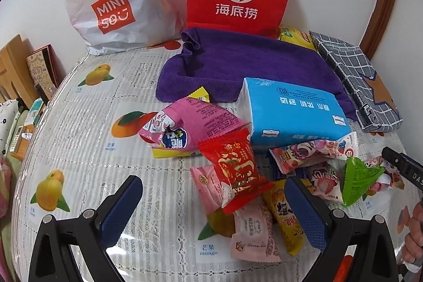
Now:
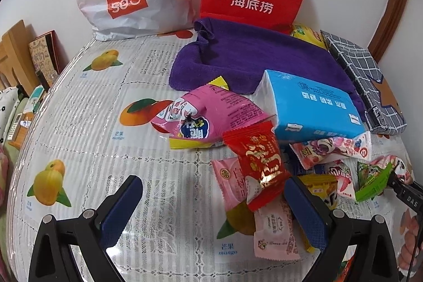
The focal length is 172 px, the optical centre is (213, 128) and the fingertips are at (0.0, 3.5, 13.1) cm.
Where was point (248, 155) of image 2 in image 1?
[220, 163]
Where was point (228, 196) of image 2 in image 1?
[208, 200]
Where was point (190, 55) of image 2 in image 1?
[174, 67]
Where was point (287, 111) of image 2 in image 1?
[263, 118]
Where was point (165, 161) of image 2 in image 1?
[151, 169]
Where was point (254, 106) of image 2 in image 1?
[229, 115]
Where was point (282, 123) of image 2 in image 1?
[257, 130]
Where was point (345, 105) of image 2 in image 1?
[328, 106]
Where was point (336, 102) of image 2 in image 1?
[319, 104]
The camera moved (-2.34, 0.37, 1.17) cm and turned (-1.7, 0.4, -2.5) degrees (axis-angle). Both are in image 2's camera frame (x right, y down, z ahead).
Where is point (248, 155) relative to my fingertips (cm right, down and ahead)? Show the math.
Match in image 1: (220, 163)
Lens distortion: small
Without the rotation = (220, 163) rotated by (1.7, -0.4, 2.5) degrees = (217, 158)
Disparity in x = 217 − 248 = -31 px
Pixels from centre = 217 − 213 = 4 px
Depth = (focal length × move right − pixels from centre × move ahead) ÷ disparity = (172 × (-2.34) − 4 × 1.17) ÷ (-31) = (-402.48 − 4.68) ÷ (-31) = -407.16 ÷ (-31) = 13.1 cm
Right of the camera = (x − centre x) × depth ÷ focal length = (248 − 213) × 13.1 ÷ 172 = 2.7 cm
Down from the camera = (y − centre y) × depth ÷ focal length = (155 − 128) × 13.1 ÷ 172 = 2.1 cm
Offset = (right, down, depth) − fingertips = (2.7, 2.1, 13.1) − (0.0, 3.5, 13.1) = (2.7, -1.4, 0.0) cm
Between the fingers? maybe
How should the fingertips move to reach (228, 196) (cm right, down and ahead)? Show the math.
Match in image 1: (208, 200)
Lens distortion: too large to triangulate
Depth ≈ 14.9 cm
Right of the camera ≈ 1.4 cm
Down from the camera ≈ 6.3 cm
Offset = (right, down, depth) − fingertips = (1.4, 6.3, 14.9) − (0.0, 3.5, 13.1) = (1.4, 2.8, 1.8) cm
Between the fingers? no
